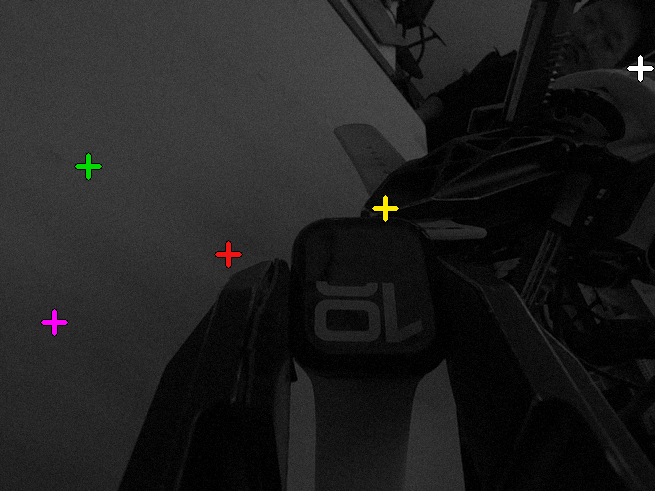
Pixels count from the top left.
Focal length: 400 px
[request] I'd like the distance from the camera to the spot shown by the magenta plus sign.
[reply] 12.1cm.
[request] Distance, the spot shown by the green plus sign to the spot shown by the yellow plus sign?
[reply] 11.8cm.
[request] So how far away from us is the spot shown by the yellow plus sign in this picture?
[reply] 10.6cm.
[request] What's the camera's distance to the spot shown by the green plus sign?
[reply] 15.3cm.
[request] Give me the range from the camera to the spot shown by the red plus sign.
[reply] 18.6cm.
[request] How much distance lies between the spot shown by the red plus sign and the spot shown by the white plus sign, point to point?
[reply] 18.6cm.
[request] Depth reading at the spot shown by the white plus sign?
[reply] 15.7cm.
